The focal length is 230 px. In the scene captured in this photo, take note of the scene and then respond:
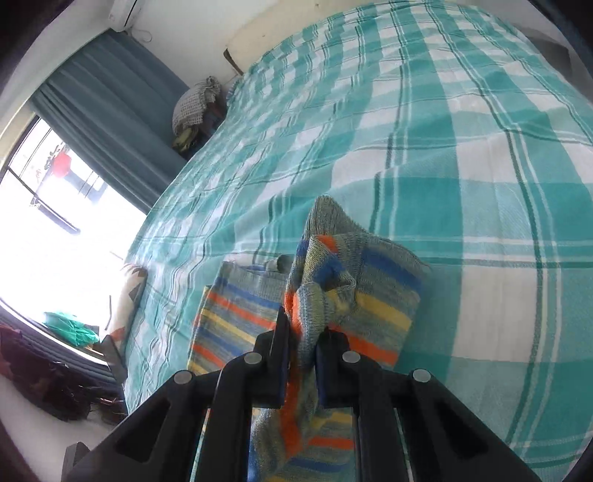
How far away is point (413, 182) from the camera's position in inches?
8.24

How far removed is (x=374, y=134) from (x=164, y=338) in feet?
1.761

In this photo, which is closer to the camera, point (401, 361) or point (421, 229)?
point (401, 361)

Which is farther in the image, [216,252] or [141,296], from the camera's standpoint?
[141,296]

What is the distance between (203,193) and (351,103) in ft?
1.623

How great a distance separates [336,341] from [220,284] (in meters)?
0.284

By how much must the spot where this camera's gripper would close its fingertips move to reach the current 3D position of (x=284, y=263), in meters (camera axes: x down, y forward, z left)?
(-0.025, 0.145, 0.019)

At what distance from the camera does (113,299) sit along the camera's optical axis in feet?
2.011

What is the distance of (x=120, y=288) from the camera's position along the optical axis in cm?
59.7

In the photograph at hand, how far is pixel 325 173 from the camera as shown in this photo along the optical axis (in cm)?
30.1

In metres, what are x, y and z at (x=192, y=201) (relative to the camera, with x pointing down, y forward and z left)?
(-0.175, 0.677, 0.353)

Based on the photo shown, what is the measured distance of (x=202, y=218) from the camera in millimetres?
539

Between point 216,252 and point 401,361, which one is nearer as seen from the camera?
point 401,361

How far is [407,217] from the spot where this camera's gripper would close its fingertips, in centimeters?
14.7

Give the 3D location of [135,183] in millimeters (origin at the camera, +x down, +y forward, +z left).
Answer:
(-608, 1523, 1415)

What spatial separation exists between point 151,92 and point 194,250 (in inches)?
86.96

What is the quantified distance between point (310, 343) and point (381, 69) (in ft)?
2.354

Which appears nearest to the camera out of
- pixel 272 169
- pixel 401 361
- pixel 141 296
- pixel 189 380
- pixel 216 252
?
pixel 189 380

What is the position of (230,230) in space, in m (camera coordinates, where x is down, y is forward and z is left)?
(-0.042, 0.390, 0.122)

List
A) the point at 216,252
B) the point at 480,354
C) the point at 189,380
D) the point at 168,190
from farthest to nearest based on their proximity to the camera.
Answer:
the point at 168,190
the point at 216,252
the point at 480,354
the point at 189,380

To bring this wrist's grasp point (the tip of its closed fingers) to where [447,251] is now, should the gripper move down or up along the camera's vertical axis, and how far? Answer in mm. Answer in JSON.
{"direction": "up", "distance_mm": 39}

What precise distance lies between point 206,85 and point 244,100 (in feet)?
2.689

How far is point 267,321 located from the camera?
0.835 feet

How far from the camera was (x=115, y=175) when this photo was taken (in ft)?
4.559

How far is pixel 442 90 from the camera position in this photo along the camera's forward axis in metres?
0.289

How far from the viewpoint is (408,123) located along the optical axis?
28.0 cm

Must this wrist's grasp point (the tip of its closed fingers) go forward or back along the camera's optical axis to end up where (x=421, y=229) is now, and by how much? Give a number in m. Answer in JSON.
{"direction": "forward", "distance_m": 0.061}
